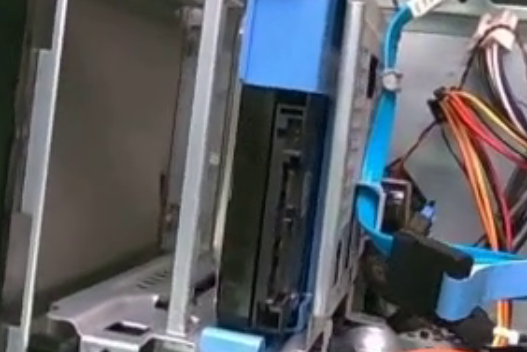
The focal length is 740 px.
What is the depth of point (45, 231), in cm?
24.0
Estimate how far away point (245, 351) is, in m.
0.194
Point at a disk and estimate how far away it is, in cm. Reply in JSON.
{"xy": [277, 163], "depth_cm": 20.3}
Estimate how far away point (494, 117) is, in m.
0.271
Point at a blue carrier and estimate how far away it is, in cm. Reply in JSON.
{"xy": [260, 44], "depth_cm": 20.0}
